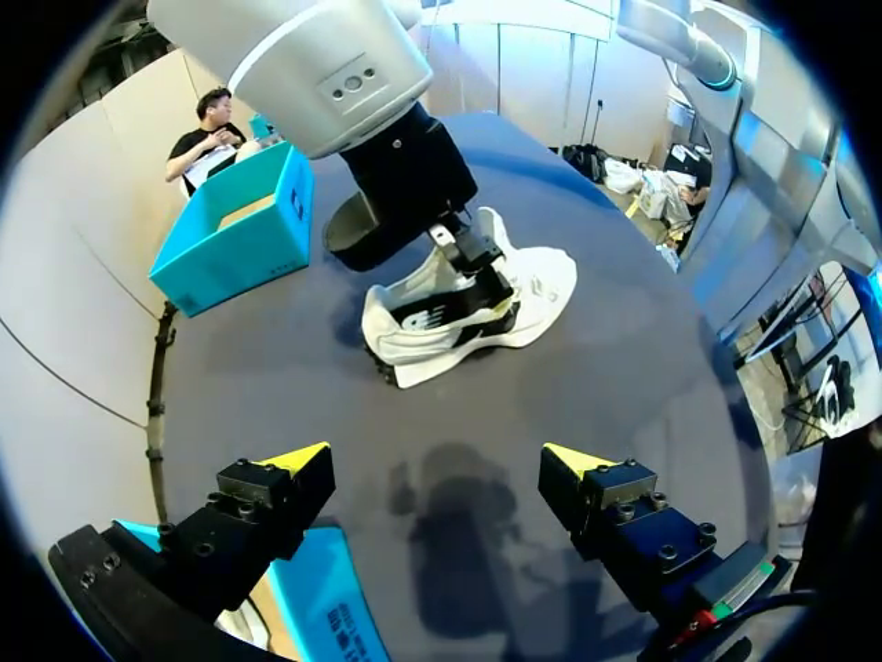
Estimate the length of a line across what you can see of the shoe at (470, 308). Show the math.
Real size ≈ 13.0 cm
Endpoints: (431, 254), (497, 345)
Size in pixels = √((497 − 431)² + (345 − 254)²) = 112 px
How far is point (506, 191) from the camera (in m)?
0.537
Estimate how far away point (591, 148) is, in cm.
182.3
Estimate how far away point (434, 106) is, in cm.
165.6
